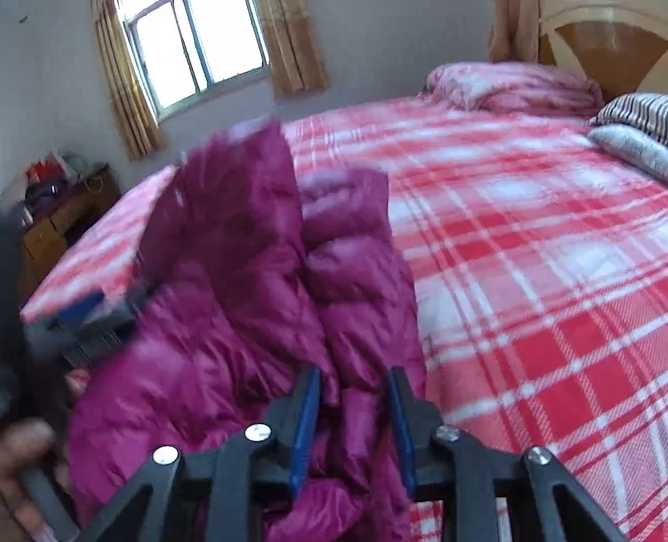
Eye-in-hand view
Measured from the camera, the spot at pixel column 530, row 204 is 29.9 cm away.
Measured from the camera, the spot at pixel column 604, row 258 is 20.2 cm away.
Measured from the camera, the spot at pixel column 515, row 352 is 16.6 cm away.
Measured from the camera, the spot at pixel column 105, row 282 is 44.5 cm away.
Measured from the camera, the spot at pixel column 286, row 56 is 162.1 cm away.
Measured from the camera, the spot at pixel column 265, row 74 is 180.8 cm away.
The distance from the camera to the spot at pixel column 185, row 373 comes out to 11.5 cm.
